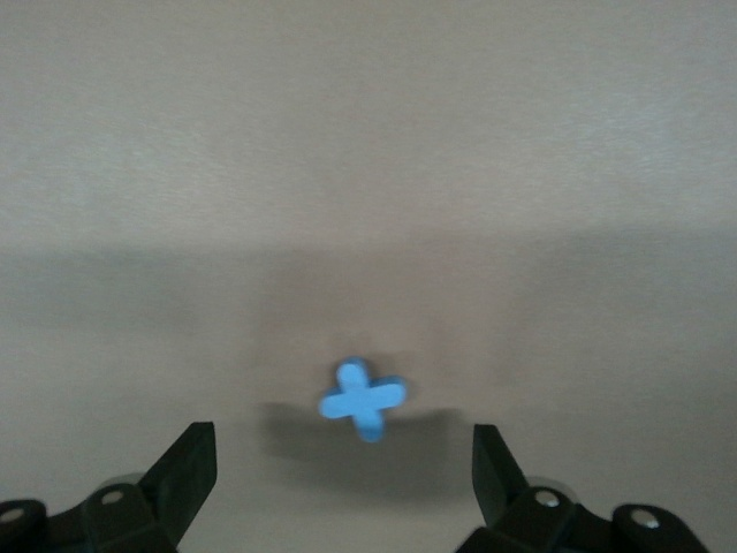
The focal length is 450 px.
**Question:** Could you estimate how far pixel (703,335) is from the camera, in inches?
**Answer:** 6.0 in

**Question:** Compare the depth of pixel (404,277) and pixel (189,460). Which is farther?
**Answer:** pixel (404,277)

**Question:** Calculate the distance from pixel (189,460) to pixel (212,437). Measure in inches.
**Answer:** 0.8 in

